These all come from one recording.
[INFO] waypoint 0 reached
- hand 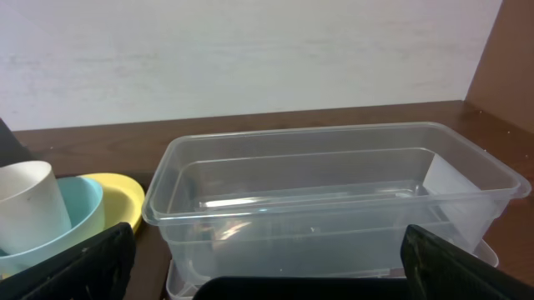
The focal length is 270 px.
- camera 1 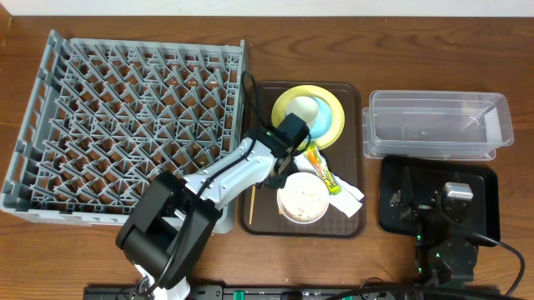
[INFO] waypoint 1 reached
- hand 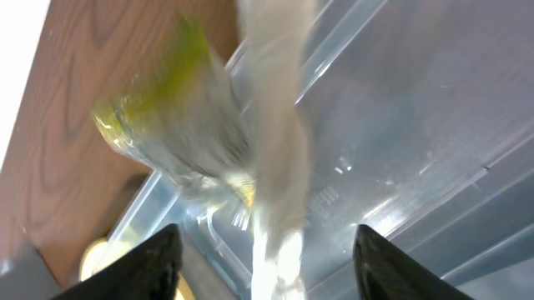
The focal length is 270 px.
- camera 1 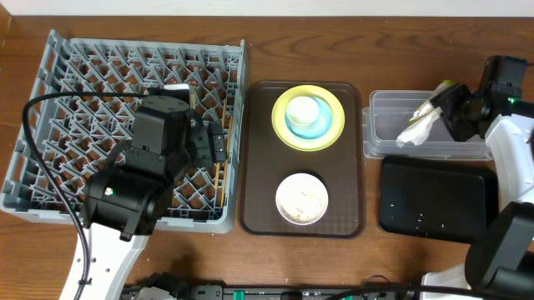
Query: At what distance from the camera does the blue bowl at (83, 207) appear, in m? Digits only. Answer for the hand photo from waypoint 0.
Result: 0.330
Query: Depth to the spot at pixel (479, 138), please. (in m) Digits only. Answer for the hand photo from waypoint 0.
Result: 0.497
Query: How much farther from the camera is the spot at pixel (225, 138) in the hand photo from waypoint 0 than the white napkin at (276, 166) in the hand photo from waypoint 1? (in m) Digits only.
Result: 0.098
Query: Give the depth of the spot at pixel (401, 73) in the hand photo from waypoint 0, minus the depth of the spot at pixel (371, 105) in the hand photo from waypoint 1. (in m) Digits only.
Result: 0.434
